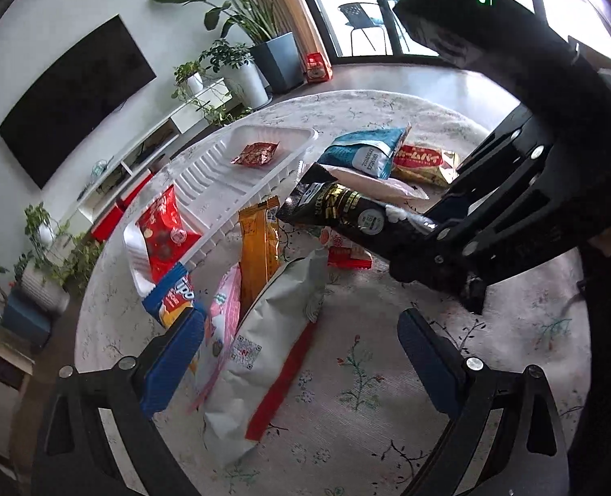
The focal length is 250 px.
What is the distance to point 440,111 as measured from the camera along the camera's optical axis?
0.340 meters

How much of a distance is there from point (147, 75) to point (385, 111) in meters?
2.217

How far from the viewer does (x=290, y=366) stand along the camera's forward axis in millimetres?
176

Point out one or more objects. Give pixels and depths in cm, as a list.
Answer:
- orange packet [257,249]: 22.1 cm

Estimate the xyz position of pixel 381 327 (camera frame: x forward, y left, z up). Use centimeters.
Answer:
(18.2, -6.0, -6.2)

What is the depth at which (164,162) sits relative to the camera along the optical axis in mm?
1833

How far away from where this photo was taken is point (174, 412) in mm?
184

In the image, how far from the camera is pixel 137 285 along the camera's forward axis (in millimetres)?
253

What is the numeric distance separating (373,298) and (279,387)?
0.104m

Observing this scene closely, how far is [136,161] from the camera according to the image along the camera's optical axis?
1751mm

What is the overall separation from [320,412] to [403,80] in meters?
2.299

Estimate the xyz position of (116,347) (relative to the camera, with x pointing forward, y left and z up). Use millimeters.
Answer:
(272, 282, -152)

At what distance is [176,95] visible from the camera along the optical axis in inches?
63.20

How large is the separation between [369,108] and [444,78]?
6.424 feet

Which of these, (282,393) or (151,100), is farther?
(151,100)

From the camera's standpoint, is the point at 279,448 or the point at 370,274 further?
the point at 370,274

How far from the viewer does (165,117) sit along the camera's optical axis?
1672 mm

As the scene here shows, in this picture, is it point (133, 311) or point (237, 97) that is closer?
point (133, 311)
